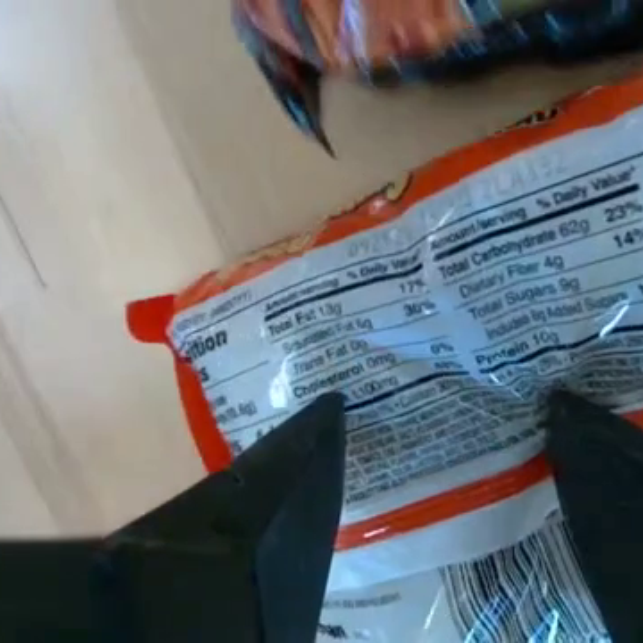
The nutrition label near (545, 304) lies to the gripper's right.
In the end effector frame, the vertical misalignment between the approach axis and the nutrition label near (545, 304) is 2.4 centimeters up.
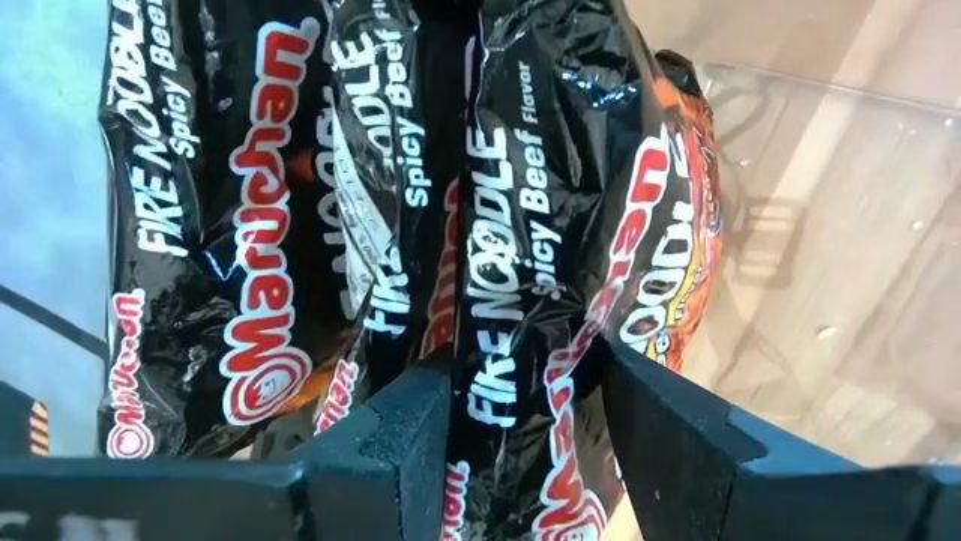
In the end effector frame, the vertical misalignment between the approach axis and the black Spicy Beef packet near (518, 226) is 3.6 centimeters up.
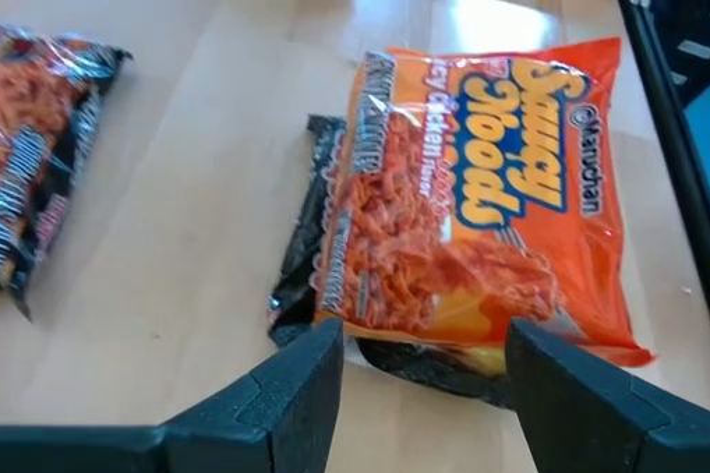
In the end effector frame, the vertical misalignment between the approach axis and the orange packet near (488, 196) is 2.0 centimeters up.
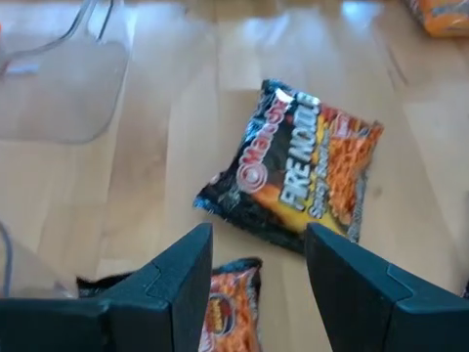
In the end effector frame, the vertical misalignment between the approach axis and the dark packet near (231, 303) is 8.4 centimeters down.
